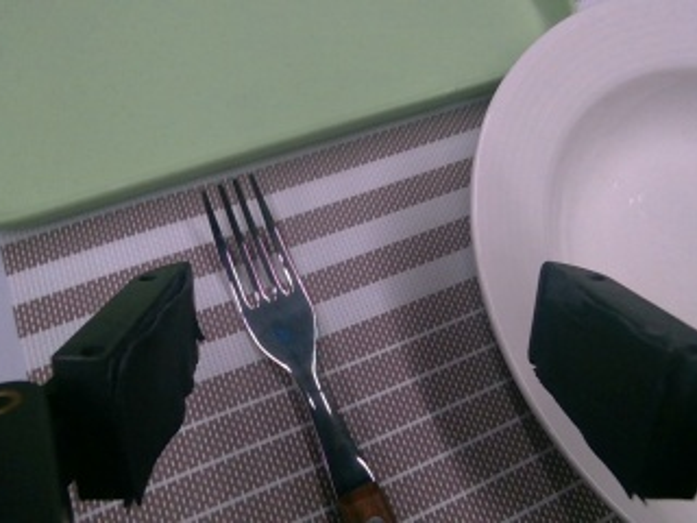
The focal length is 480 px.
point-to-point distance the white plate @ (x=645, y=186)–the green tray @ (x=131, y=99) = 0.207 metres.
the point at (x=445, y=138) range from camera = 0.196 metres.
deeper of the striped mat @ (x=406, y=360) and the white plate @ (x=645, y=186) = The white plate.
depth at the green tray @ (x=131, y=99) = 0.177 metres.
